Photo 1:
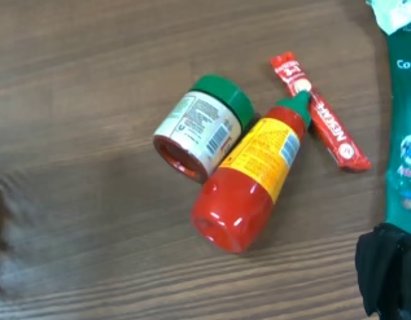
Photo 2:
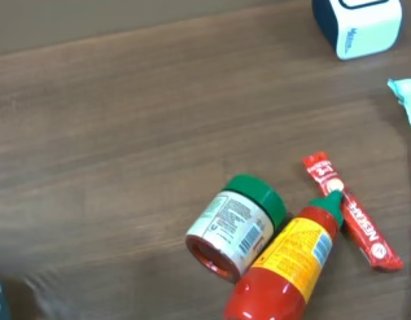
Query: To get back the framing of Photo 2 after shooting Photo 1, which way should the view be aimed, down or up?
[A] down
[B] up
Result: B
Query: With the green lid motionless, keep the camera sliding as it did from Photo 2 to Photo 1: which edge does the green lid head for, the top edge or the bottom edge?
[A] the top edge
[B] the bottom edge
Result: A
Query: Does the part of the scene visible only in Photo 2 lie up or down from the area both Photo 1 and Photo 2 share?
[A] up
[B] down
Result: A
